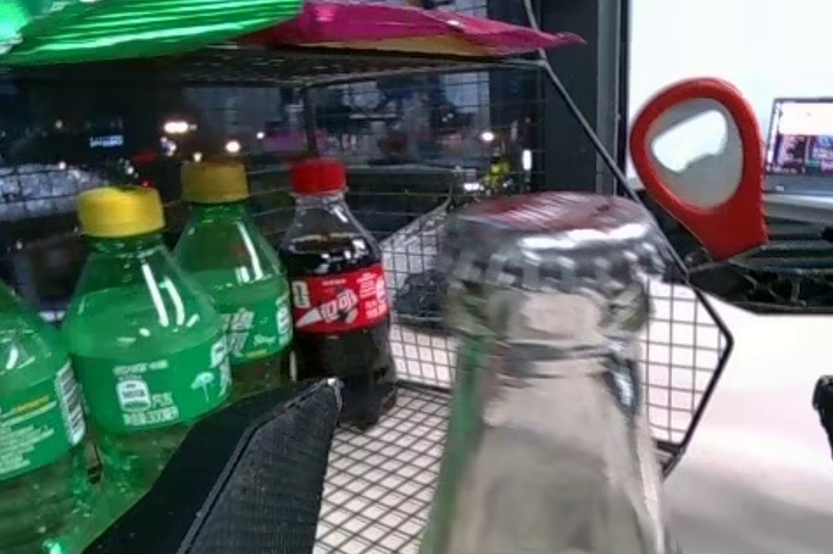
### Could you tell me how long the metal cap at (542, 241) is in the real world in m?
0.030 m

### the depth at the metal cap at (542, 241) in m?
0.092 m

